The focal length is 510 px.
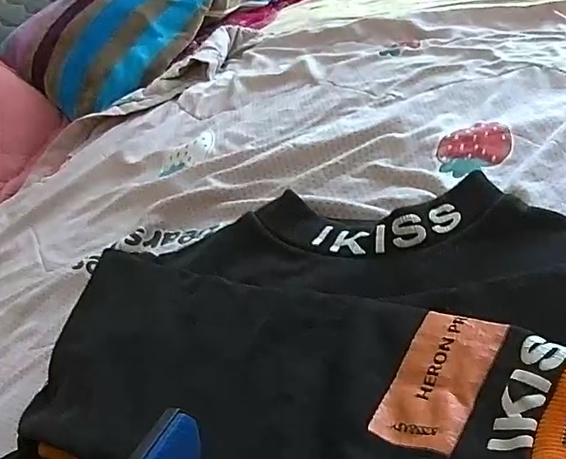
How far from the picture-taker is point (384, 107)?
464 millimetres

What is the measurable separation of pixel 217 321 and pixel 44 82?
2.381ft

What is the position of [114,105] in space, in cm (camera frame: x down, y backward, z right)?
(-19.2, -74.0, -26.7)

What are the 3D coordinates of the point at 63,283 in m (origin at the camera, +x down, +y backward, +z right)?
(0.042, -0.414, -0.194)

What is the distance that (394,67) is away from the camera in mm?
530

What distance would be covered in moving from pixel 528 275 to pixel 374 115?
0.838ft

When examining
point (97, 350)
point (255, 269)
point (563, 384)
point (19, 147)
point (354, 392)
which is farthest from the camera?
point (19, 147)

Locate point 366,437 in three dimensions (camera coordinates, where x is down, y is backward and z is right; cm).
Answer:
(8.5, -19.3, 3.2)

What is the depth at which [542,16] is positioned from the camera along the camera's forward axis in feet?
1.762

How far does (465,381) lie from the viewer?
7.72 inches

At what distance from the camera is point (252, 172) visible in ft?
1.409

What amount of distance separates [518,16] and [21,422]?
25.99 inches

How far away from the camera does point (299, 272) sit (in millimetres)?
306

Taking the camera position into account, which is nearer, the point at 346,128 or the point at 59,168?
the point at 346,128

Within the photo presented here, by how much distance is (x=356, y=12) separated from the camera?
0.855m

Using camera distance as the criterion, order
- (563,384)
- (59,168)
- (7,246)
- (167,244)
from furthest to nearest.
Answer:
1. (59,168)
2. (7,246)
3. (167,244)
4. (563,384)

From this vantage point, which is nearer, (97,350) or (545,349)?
(545,349)

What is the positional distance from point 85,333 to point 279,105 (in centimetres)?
34.0

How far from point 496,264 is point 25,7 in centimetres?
108.9

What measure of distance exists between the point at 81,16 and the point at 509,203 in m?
0.820

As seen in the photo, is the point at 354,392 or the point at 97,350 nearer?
the point at 354,392

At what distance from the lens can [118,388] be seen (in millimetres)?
247

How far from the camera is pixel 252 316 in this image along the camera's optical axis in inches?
10.84
